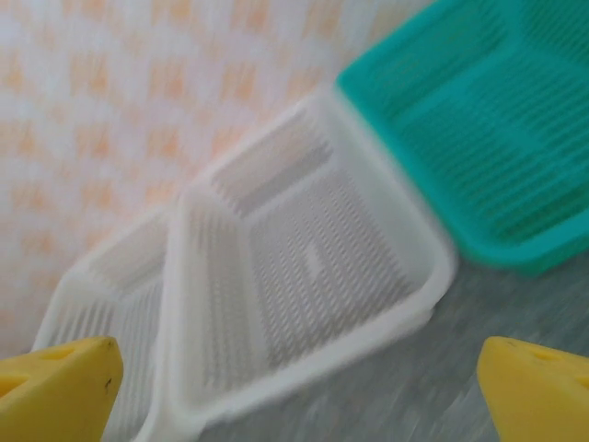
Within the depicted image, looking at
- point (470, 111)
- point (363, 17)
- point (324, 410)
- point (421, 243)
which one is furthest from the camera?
point (363, 17)

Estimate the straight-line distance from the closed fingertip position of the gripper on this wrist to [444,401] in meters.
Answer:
0.251

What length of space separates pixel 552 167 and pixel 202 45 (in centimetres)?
42.2

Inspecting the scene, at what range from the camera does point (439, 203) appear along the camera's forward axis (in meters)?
0.265

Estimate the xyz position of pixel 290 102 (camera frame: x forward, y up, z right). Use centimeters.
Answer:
(53.3, 17.1, -1.2)

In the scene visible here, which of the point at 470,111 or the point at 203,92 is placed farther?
the point at 203,92

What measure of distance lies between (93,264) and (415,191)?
20.92 inches

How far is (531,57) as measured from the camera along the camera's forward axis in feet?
1.420

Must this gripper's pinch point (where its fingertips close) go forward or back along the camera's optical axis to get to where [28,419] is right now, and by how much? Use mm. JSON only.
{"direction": "back", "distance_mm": 29}

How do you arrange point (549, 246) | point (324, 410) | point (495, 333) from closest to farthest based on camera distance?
1. point (549, 246)
2. point (495, 333)
3. point (324, 410)

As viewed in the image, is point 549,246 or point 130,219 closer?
point 549,246

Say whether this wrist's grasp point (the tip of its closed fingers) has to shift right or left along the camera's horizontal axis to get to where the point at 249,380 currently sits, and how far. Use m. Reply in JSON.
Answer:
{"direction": "left", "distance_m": 0.050}

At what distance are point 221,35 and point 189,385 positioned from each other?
1.329 feet

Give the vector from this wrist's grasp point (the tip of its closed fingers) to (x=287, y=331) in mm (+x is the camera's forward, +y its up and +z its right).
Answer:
(304, -91, -12)

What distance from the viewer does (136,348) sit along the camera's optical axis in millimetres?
526

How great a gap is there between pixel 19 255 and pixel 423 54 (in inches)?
27.68

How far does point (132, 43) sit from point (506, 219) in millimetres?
468

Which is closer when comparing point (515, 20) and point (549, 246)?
point (549, 246)

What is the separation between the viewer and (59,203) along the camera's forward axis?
0.553 meters

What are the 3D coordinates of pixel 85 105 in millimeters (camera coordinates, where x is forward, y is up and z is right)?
(472, 149, -282)

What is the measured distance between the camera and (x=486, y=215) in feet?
1.162

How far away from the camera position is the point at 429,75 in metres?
0.483

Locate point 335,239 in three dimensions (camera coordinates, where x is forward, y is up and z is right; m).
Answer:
(0.435, -0.026, 0.045)

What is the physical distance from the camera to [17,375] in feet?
0.233

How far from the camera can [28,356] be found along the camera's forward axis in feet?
0.257

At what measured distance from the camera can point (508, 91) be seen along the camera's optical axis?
426 millimetres

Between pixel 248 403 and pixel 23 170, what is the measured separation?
48.0 cm
